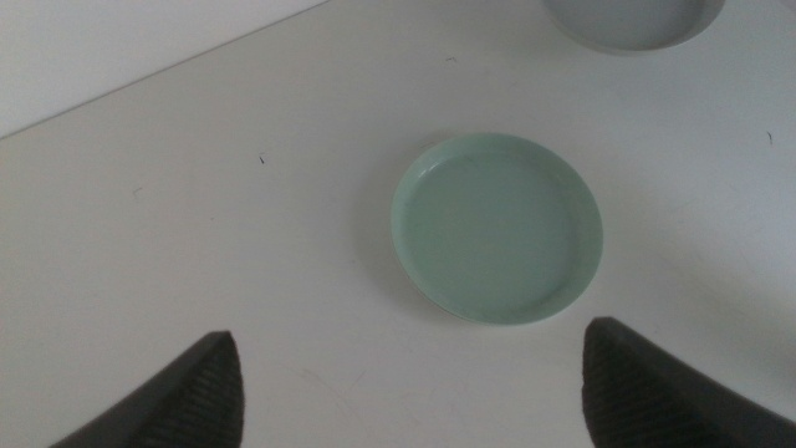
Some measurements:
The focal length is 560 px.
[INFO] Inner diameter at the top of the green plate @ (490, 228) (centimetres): 18
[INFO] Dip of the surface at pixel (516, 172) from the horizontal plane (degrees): 17
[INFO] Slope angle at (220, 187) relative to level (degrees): 0
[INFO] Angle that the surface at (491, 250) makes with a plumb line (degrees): 80
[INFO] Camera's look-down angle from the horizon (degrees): 62
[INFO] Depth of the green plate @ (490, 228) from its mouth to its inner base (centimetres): 2
